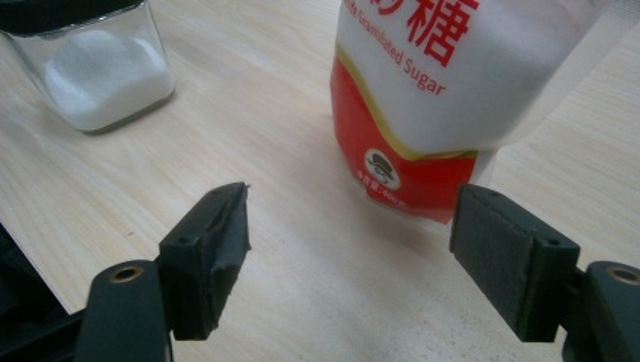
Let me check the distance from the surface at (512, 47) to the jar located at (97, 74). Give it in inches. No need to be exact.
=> Estimated: 8 in.
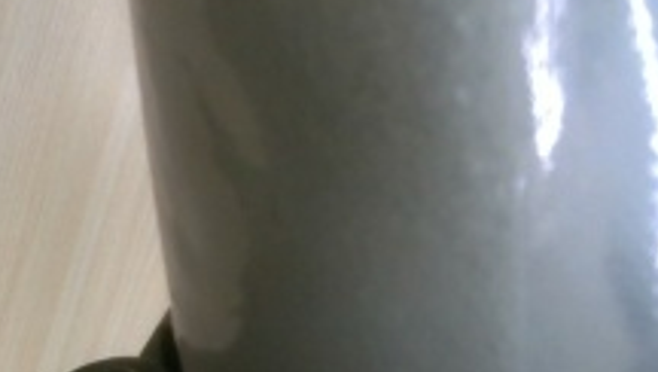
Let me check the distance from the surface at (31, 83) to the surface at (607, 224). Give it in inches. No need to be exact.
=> Estimated: 8 in.
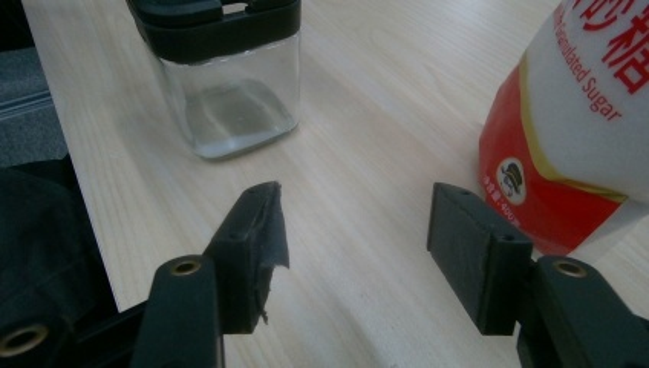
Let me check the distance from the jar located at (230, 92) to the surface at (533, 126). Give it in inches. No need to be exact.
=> Estimated: 6 in.
